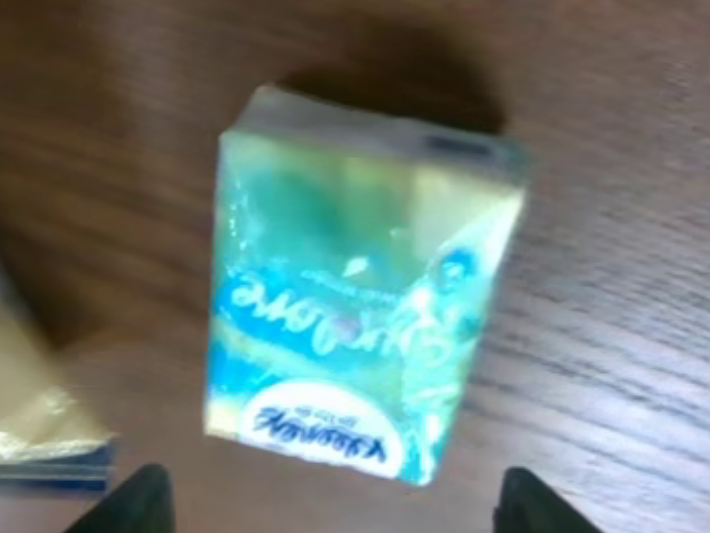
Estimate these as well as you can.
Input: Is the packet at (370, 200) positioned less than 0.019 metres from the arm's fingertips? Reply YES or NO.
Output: NO
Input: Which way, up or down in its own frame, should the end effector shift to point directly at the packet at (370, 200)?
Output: up
